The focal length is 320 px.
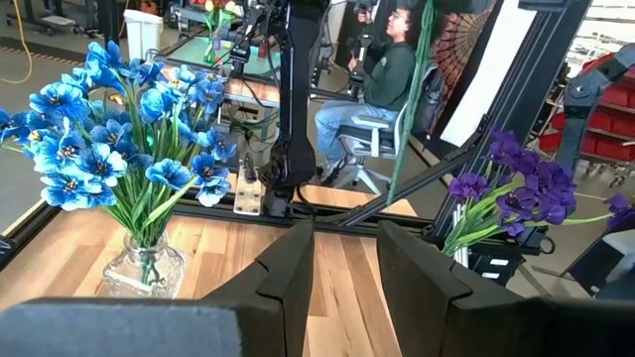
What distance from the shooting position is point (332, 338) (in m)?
0.446

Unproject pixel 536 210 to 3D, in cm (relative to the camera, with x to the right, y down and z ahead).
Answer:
(18.6, 2.5, 27.4)

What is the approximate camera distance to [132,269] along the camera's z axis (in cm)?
35.4

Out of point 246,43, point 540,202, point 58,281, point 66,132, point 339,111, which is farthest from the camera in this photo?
point 339,111

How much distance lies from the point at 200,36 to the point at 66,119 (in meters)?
2.354

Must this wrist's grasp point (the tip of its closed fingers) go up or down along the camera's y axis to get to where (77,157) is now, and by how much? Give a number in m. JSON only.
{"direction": "up", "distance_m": 0.036}

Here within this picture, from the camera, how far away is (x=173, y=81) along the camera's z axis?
288mm

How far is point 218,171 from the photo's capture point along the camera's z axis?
25.5cm

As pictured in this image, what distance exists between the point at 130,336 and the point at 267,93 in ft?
5.106

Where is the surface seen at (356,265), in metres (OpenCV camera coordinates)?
(0.068, 0.155, 0.592)

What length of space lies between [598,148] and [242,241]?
15.683ft

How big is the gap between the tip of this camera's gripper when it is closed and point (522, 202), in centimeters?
23.3

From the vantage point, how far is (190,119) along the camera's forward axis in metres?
0.305

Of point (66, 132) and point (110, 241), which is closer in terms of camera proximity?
point (66, 132)

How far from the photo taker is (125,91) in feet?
0.974

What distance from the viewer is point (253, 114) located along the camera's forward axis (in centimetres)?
255.2

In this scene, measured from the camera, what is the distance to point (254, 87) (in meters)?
1.537

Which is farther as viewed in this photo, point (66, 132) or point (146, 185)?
point (146, 185)

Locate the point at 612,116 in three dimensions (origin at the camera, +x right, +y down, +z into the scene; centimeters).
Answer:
(338.0, -74.6, 366.7)

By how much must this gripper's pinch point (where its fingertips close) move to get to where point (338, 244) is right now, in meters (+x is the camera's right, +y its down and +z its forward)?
(0.028, 0.105, 0.522)

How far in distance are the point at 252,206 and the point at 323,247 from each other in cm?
16.1

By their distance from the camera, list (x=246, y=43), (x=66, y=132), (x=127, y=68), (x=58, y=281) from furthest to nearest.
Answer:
(x=246, y=43), (x=58, y=281), (x=127, y=68), (x=66, y=132)

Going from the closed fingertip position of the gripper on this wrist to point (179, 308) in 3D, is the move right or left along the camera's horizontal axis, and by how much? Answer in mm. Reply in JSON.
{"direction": "left", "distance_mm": 25}

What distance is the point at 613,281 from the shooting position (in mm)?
1342

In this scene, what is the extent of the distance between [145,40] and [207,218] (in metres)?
4.008

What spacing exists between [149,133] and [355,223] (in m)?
0.460

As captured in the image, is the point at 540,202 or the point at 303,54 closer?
the point at 540,202
